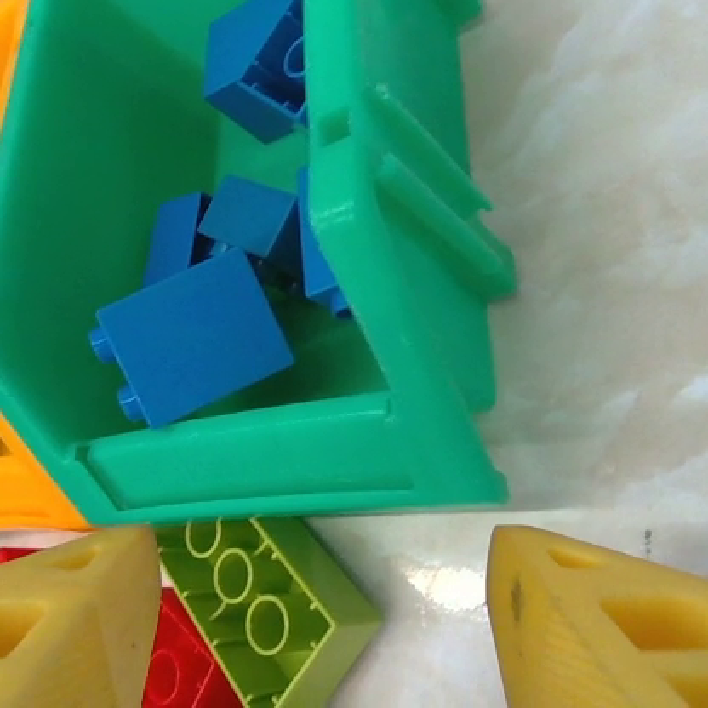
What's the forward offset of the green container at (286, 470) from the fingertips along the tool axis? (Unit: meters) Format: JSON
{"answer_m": 0.048}

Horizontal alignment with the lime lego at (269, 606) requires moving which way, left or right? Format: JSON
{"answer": "left"}

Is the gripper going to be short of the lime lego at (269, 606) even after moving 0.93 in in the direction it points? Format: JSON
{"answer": true}

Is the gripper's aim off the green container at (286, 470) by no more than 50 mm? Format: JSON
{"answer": true}

